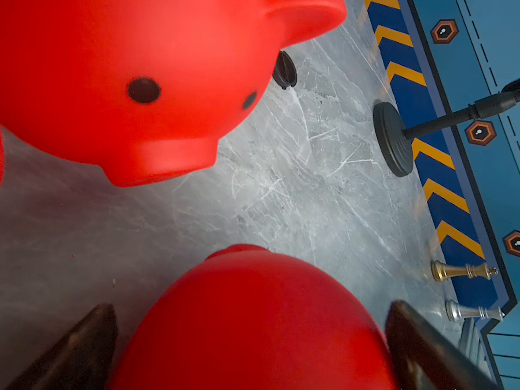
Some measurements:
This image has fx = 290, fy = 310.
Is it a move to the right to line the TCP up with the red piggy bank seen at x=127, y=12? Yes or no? no
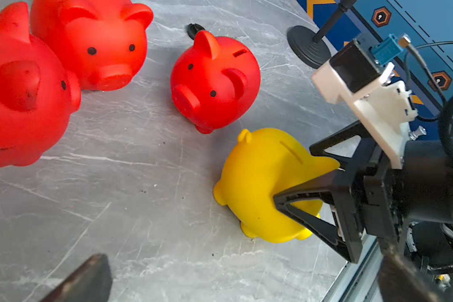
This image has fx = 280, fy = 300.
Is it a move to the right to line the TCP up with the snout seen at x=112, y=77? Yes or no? no
